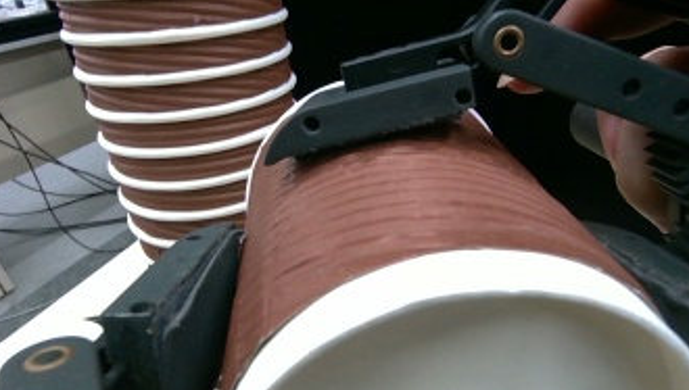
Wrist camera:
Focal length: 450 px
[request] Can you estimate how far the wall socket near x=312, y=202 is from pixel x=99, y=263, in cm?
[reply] Wall socket not found.
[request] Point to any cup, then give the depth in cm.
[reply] x=401, y=203, 6.8 centimeters
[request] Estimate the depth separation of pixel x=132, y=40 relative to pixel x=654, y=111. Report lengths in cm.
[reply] 8.1 centimeters.
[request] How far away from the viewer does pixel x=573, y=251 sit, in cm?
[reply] 5.9 centimeters.
